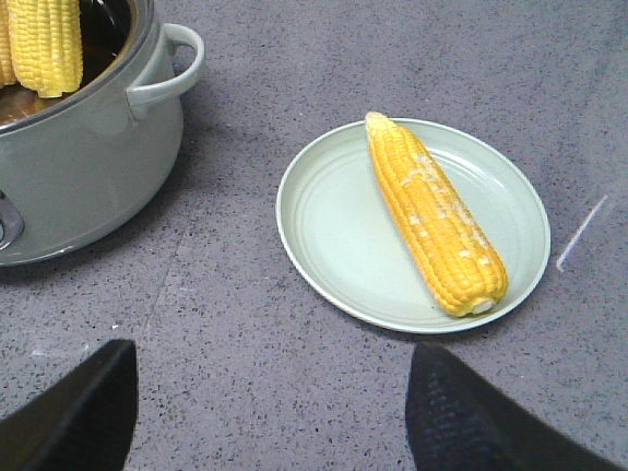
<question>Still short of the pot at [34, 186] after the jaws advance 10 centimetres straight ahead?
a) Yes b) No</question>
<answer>a)</answer>
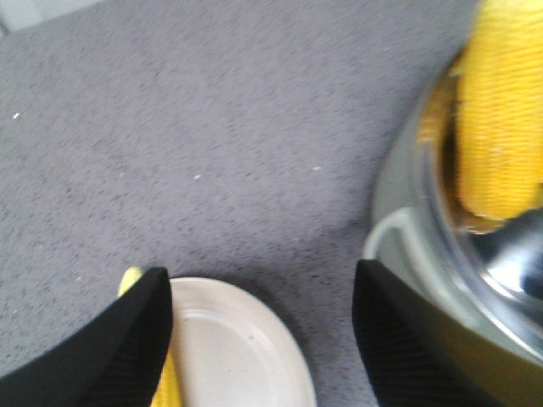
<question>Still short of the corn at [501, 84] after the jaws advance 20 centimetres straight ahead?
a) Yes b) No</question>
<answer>b)</answer>
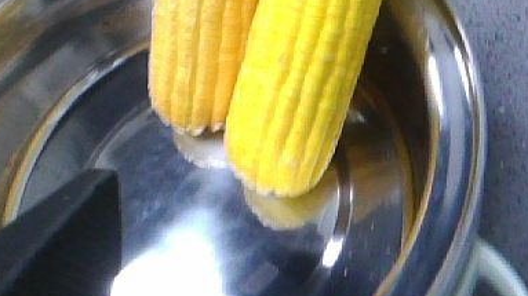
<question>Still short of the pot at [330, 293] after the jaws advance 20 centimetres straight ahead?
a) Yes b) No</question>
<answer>b)</answer>
